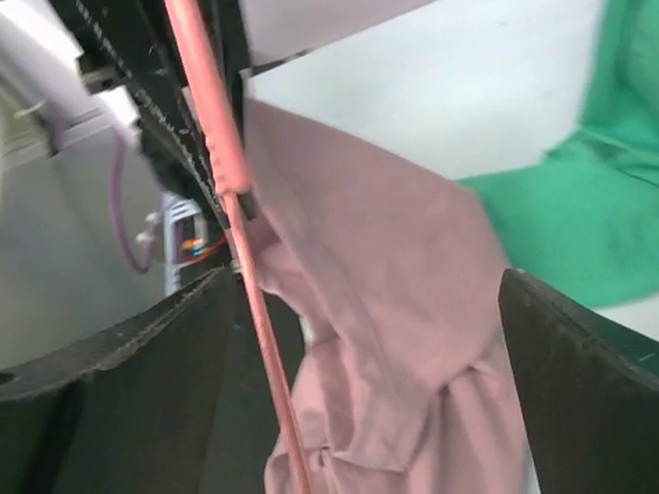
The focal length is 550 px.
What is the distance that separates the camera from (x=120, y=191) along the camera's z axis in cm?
69.1

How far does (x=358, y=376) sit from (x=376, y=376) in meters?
0.013

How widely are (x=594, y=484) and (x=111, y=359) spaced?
0.265 feet

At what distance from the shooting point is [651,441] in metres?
0.069

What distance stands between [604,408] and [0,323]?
67.8 cm

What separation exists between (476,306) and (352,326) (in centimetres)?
9.2

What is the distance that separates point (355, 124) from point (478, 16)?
22.3cm

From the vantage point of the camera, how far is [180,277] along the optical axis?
0.571 metres

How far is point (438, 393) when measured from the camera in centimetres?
37.9

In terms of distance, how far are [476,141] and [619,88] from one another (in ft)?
0.562

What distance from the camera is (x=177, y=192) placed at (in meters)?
0.522

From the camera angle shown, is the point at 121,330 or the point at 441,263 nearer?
the point at 121,330

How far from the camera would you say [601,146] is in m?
0.422

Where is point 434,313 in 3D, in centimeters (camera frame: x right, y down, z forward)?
(7.6, 4.8, 39.1)

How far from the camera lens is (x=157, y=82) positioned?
0.215 metres

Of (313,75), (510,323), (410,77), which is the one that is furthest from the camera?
(313,75)

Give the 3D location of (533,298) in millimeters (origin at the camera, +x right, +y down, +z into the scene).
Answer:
(45, 11, 119)

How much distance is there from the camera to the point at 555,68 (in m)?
0.563

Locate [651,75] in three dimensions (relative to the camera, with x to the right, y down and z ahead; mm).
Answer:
(219, -116, 346)

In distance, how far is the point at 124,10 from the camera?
0.196m

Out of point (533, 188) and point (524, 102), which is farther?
point (524, 102)

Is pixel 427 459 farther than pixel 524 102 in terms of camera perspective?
No

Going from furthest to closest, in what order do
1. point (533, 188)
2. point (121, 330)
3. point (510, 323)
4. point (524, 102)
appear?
point (524, 102), point (533, 188), point (510, 323), point (121, 330)
